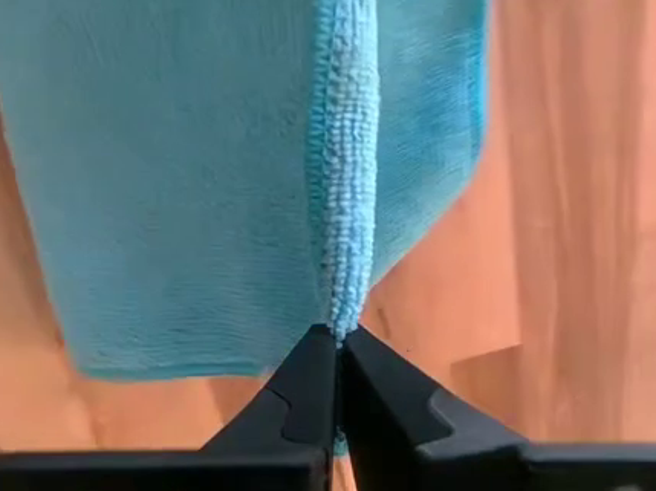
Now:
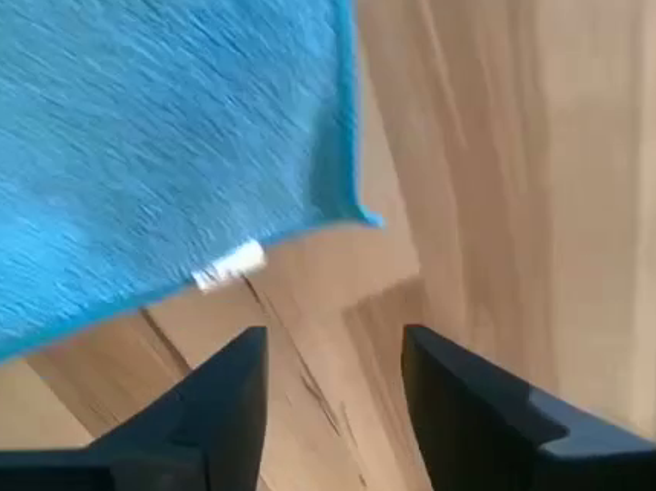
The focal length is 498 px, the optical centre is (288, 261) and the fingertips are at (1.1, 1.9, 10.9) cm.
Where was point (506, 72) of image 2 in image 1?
[610, 194]
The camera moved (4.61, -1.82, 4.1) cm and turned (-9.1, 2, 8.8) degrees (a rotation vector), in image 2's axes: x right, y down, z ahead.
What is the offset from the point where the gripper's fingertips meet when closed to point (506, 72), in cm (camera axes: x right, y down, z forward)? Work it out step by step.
Same point in image 1: (610, 194)
Lens distortion: small
With the camera's turn undone = (610, 194) rotated by (9.1, -2, -8.8) degrees = (579, 65)
Shift in x = 579 - 506 = 73 px
Pixels from centre = 579 - 288 = 291 px
Depth = (focal length × move right - pixels from centre × move ahead) / shift = (498 × 4.61 - 291 × 4.1) / 73 = (2295.78 - 1193.1) / 73 = 1102.68 / 73 = 15.1 cm
Right of the camera = (x - centre x) × depth / focal length = (506 - 288) × 15.1 / 498 = 6.6 cm
Down from the camera = (y - centre y) × depth / focal length = (72 - 261) × 15.1 / 498 = -5.7 cm
From the fingertips = (right, down, depth) - fingertips = (6.6, -5.7, 15.1) - (1.1, 1.9, 10.9) = (5.5, -7.6, 4.2) cm
Between the fingers? no
